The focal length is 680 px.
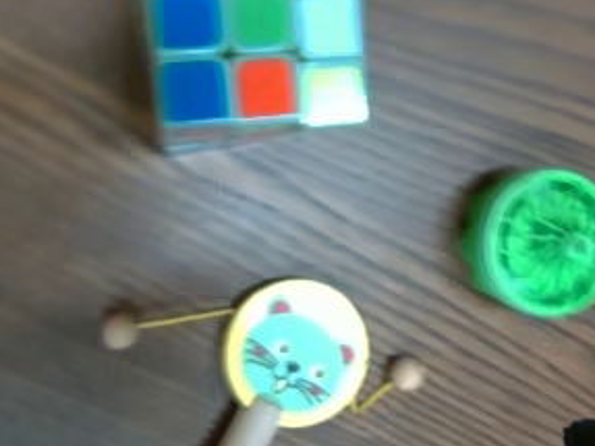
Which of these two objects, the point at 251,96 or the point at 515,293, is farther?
the point at 515,293

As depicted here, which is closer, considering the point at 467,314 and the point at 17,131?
the point at 17,131

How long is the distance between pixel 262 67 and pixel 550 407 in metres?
0.180

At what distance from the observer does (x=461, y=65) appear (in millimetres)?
252

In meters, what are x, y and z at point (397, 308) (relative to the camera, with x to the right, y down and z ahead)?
(0.036, 0.031, 0.249)

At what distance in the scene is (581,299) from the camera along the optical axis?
24.0 cm

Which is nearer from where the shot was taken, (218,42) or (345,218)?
(218,42)

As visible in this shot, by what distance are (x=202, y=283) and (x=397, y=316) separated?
7.3 centimetres

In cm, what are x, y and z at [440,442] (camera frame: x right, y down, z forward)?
(5.3, 8.2, 25.6)

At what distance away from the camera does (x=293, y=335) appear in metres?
0.230

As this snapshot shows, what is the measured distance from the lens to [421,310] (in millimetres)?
252

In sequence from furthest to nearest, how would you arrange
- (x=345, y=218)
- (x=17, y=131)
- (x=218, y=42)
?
(x=345, y=218) → (x=17, y=131) → (x=218, y=42)

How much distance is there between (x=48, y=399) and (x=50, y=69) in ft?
0.358

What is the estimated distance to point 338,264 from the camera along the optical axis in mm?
243

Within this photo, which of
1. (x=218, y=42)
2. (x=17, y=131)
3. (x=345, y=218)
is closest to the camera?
(x=218, y=42)

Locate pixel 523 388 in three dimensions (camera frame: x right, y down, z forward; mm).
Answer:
(86, 63, 263)

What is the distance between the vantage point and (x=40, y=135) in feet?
0.711

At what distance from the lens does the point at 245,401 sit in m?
0.226

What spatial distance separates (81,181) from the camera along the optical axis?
22.1cm

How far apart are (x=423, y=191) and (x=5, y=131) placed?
0.147m

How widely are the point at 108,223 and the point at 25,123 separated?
42 mm

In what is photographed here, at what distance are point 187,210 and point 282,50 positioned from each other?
0.075m

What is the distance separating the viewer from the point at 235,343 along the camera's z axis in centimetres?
22.5
